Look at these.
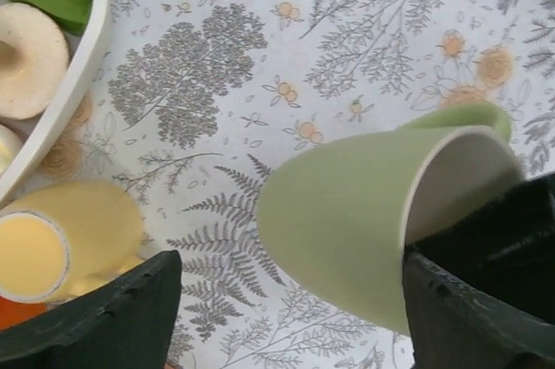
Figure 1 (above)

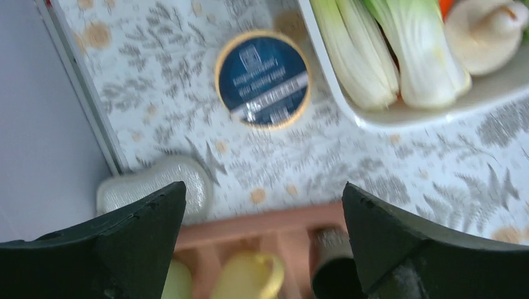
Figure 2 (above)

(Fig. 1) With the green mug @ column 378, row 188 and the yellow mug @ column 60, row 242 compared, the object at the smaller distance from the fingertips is the green mug.
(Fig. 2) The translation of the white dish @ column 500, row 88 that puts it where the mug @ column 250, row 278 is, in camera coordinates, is 244 millimetres left, 201 millimetres down and 37 millimetres forward.
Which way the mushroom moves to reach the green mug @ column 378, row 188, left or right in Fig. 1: right.
